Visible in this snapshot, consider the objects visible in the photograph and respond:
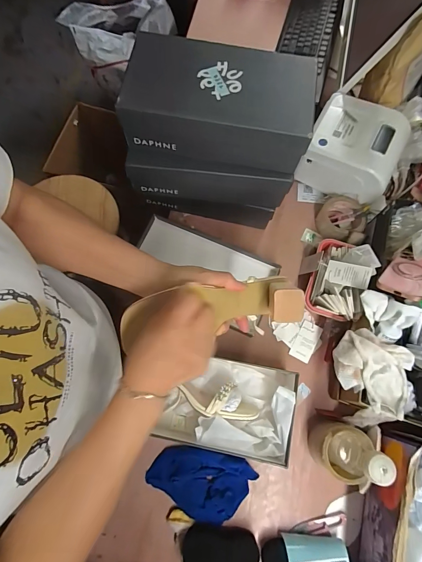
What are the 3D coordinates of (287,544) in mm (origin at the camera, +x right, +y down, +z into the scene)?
(130, 448, 533)

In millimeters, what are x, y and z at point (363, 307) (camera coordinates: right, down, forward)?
(268, 47, 551)

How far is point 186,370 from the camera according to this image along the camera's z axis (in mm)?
319

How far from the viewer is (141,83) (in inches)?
18.87

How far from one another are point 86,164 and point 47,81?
2.469ft

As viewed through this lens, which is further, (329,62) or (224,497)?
(329,62)

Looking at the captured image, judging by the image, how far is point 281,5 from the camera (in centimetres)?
93.4

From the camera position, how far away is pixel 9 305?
0.822ft

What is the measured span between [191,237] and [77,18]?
1.114 m

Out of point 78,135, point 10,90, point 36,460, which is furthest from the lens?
point 10,90

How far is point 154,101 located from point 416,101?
24.31 inches

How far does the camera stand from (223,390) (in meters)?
0.550

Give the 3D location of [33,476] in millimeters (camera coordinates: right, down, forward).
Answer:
(-150, 166, 266)

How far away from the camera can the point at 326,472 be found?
1.925 feet

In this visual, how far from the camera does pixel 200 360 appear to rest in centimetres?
32.1

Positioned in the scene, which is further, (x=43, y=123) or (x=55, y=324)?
(x=43, y=123)

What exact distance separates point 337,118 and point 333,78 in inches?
10.89

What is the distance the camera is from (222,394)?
1.787 ft

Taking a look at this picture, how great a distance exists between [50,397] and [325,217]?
2.145 feet

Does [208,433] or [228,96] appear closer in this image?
[228,96]

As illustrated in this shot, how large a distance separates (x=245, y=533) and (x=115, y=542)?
228 mm

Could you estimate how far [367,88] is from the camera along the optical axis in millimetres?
716

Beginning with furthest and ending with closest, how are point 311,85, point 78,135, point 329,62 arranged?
point 78,135, point 329,62, point 311,85
